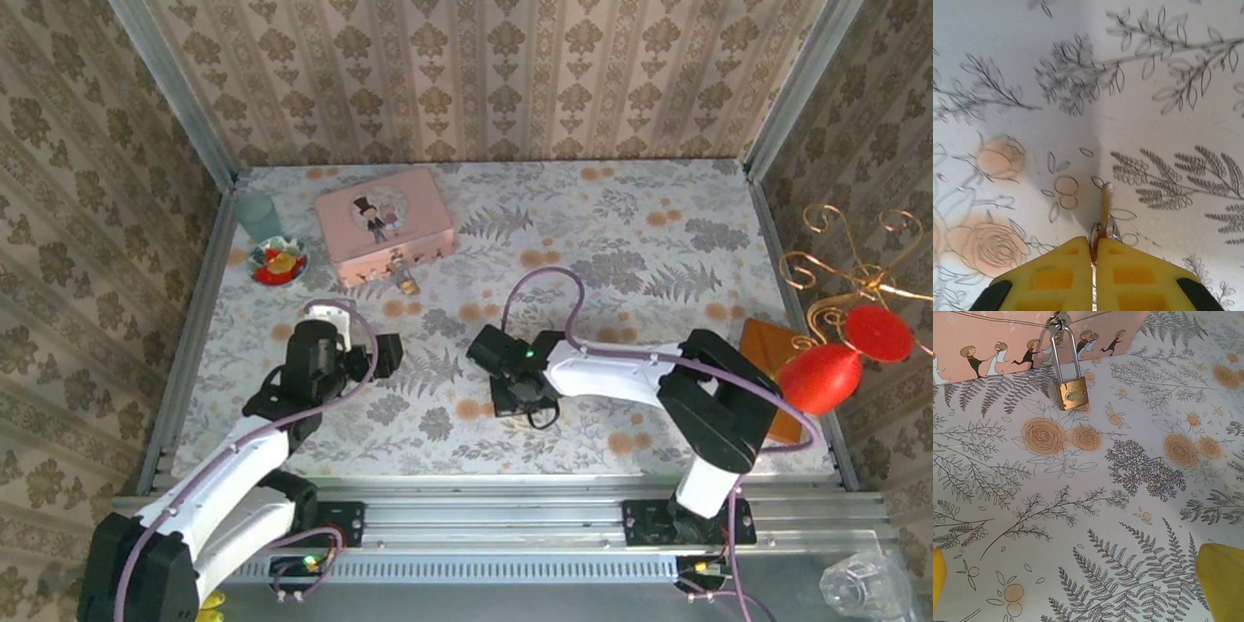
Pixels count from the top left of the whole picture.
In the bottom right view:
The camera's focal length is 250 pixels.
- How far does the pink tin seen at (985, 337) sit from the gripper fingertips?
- 7.4 in
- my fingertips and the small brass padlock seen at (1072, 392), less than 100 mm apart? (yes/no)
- No
